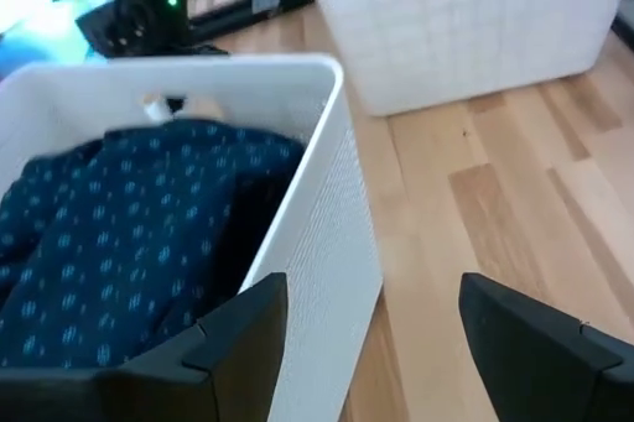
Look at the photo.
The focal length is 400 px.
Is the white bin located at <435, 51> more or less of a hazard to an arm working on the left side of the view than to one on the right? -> Less.
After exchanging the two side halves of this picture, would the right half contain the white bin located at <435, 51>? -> No.
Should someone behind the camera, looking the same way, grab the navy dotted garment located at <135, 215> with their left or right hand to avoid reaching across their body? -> Left.
